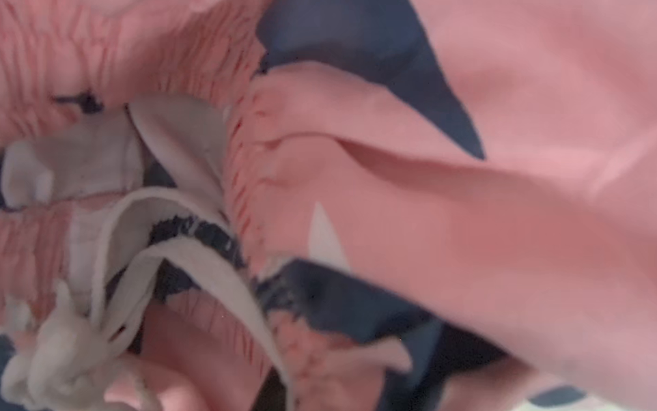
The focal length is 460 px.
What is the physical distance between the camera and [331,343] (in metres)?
0.078

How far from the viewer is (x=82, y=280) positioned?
11.7 cm

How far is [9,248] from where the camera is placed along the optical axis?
115mm

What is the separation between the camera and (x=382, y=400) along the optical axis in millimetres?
76

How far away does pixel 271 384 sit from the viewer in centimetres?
8.3

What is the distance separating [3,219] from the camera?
115 mm
